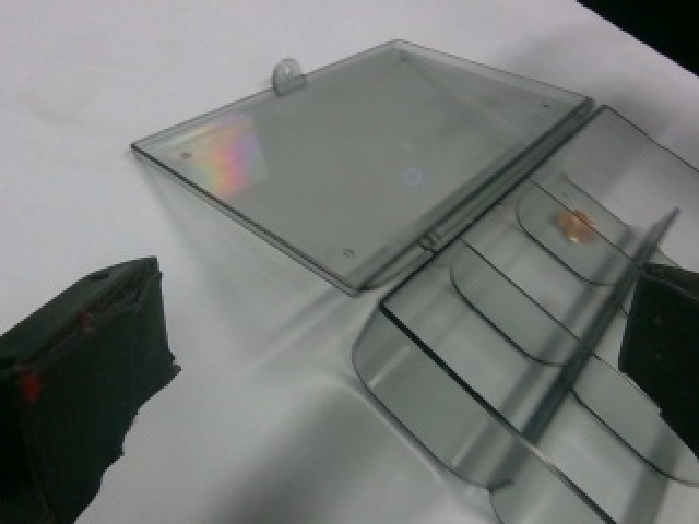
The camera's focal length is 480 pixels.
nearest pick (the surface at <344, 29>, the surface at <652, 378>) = surface at <652, 378>
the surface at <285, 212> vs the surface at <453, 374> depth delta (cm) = 7.5
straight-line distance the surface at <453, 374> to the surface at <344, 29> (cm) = 24.7
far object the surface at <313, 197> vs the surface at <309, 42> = surface at <309, 42>
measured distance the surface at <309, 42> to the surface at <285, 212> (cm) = 13.4
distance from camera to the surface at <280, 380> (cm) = 16.0
